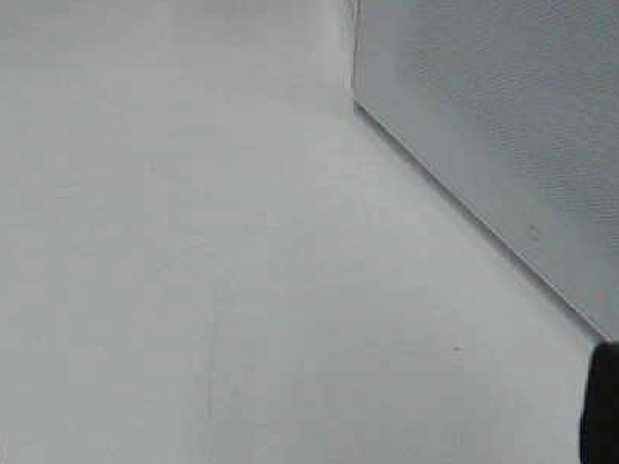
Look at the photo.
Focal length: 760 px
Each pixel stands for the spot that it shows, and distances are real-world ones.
range point (82, 384) to point (315, 245):
6.3 inches
real distance the microwave door located at (585, 117) to point (491, 278):
5.0 inches
depth at the microwave door located at (585, 117):
14.4 inches
distance from point (604, 45) to point (30, 56):
17.1 inches
